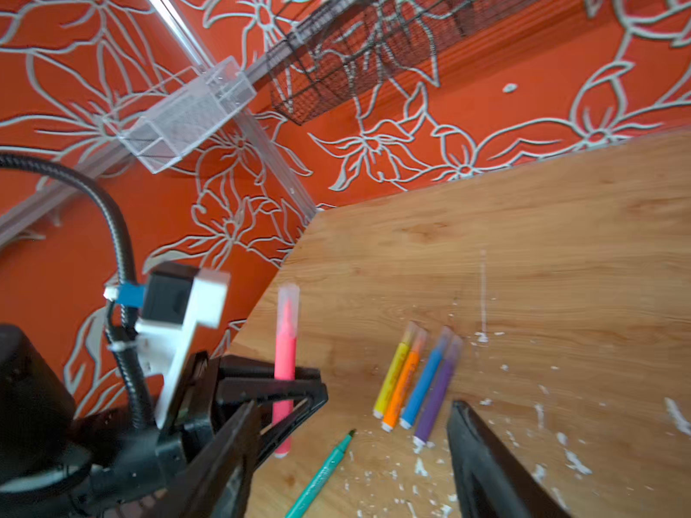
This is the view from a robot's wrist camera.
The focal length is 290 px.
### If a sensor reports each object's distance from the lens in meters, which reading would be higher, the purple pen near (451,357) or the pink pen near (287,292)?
The purple pen.

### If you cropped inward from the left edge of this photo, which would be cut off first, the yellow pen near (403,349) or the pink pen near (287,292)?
The pink pen.

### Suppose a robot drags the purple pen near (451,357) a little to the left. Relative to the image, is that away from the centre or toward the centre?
Toward the centre.

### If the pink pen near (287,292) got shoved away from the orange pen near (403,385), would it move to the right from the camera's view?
No.

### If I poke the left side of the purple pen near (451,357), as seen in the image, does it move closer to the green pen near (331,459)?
No.

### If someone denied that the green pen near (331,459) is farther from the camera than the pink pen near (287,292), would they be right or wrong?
Wrong.

